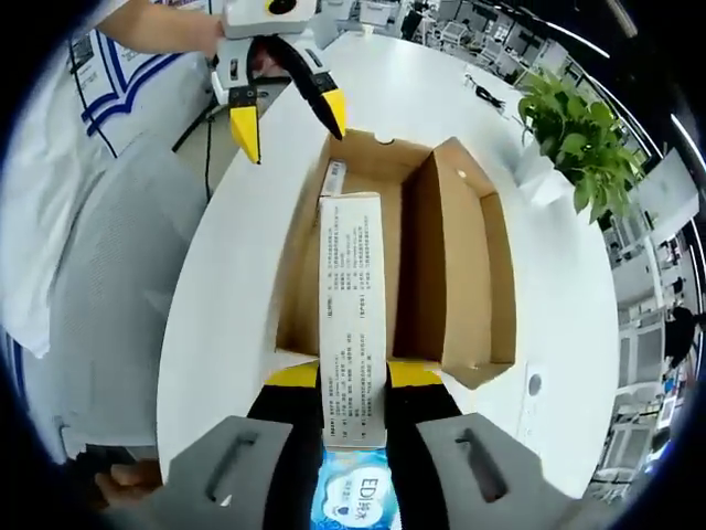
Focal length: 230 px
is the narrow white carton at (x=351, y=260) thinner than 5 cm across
Yes.
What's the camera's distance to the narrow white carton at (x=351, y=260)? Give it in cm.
9.8 cm.
